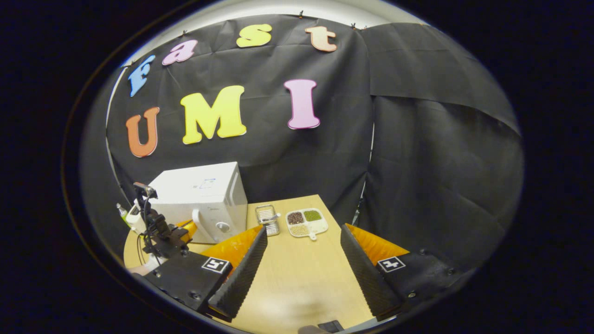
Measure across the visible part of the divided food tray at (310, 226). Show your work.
True size ≈ 16.0 cm
Edges: (287, 227), (327, 221)
Size in pixels = √((327 - 287)² + (227 - 221)²) = 40 px
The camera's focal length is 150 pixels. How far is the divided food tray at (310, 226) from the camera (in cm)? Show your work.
Depth = focal length · true size / size in pixels = 150 · 16.0 / 40 = 60.0 cm
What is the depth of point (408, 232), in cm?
59.8
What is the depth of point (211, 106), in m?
0.602
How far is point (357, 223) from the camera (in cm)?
115.1
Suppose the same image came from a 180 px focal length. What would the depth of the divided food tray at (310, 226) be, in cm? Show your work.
Depth = focal length · true size / size in pixels = 180 · 16.0 / 40 = 72.0 cm
